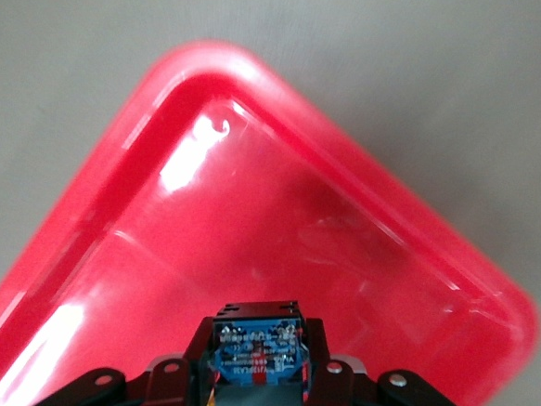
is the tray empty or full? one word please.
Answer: empty
Find the distance between the spot at (258, 352) and the camera.
Answer: 13.3 cm.
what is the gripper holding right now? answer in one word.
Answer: nothing
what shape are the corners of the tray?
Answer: the tray's corners are rounded.
